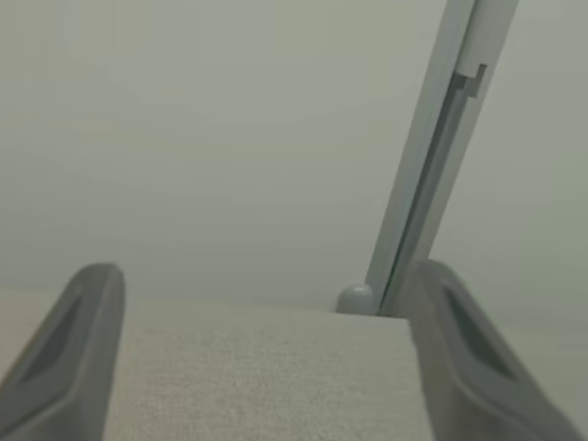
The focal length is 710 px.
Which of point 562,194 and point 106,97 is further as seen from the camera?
point 562,194

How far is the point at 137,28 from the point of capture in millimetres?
638

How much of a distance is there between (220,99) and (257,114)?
0.134 ft

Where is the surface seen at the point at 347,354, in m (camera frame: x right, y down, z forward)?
(0.033, 0.083, 0.437)

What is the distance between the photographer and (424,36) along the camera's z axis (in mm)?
704

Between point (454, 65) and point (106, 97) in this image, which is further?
point (454, 65)

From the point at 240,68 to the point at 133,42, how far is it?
0.334ft

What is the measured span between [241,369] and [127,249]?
35.9cm

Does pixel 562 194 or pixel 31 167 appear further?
pixel 562 194

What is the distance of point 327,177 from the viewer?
0.744 m

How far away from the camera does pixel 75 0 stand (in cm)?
61.6

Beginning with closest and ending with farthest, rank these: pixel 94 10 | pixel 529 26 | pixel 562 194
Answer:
1. pixel 94 10
2. pixel 529 26
3. pixel 562 194

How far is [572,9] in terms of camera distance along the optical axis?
727mm

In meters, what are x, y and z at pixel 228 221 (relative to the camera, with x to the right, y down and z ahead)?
(-0.067, 0.002, 0.739)

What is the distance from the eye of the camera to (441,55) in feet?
2.360

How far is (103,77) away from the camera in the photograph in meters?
0.648

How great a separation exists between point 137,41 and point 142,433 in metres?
0.415

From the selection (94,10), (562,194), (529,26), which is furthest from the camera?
(562,194)

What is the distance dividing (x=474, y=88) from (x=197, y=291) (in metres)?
0.362

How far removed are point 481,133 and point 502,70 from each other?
0.228 ft

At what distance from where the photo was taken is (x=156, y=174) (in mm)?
698

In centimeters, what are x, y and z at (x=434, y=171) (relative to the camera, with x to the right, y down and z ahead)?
(15.4, -5.3, 77.9)

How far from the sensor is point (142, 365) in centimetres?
38.3
